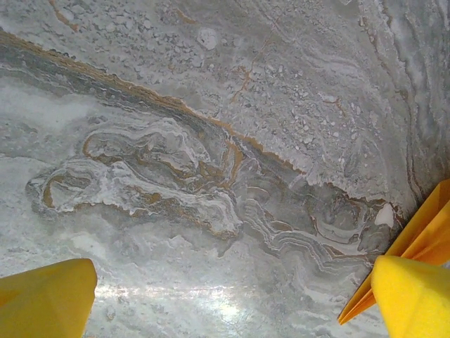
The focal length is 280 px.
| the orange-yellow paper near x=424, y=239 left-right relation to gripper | right |
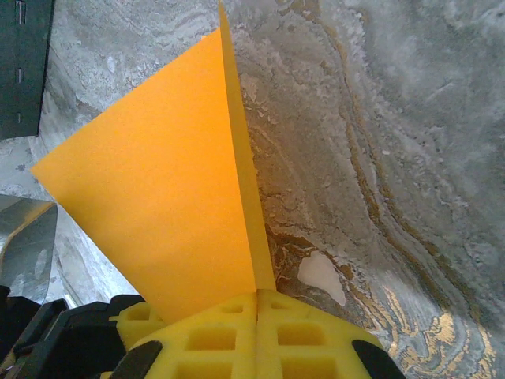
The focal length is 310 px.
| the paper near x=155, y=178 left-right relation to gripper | left |
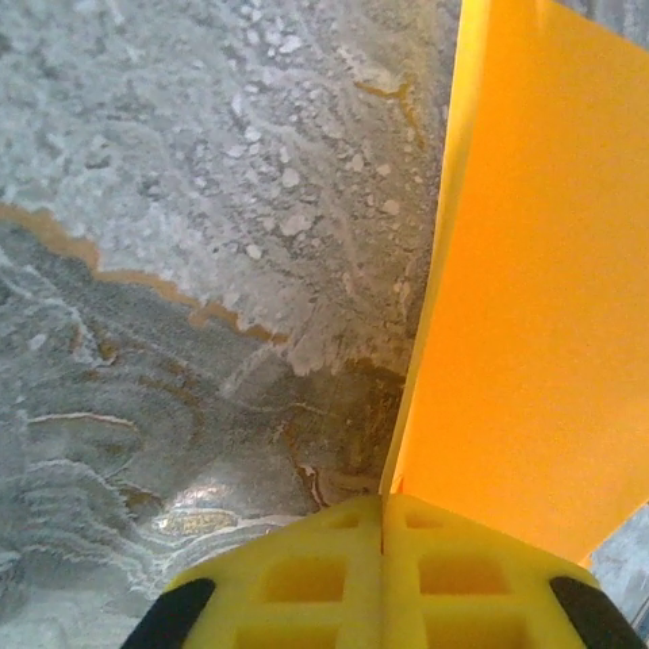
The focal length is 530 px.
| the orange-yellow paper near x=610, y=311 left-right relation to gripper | right |
